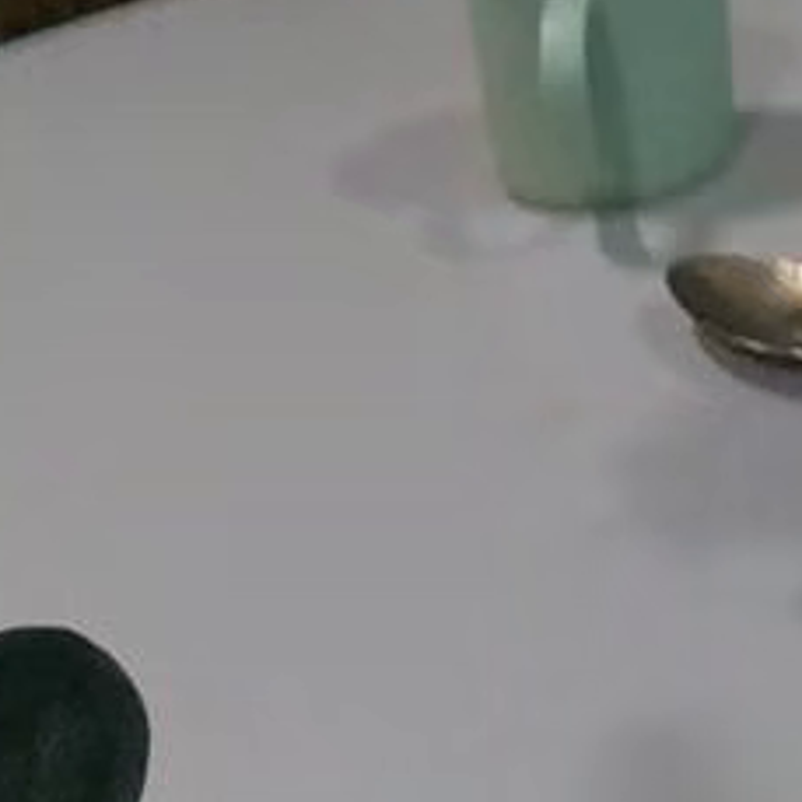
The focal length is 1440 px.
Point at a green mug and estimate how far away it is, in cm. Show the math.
Position in the image: (600, 36)
Opposite edges: (472, 50), (731, 29)
Size in pixels = √((731 − 472)² + (50 − 29)²) = 260 px
Actual size ≈ 7.4 cm
Distance from the camera = focal length × actual size ÷ size in pixels = 1440 × 7.4 ÷ 260 = 41.0 cm
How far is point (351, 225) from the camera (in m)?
0.442
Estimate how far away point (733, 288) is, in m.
0.358
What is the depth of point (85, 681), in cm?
9.0
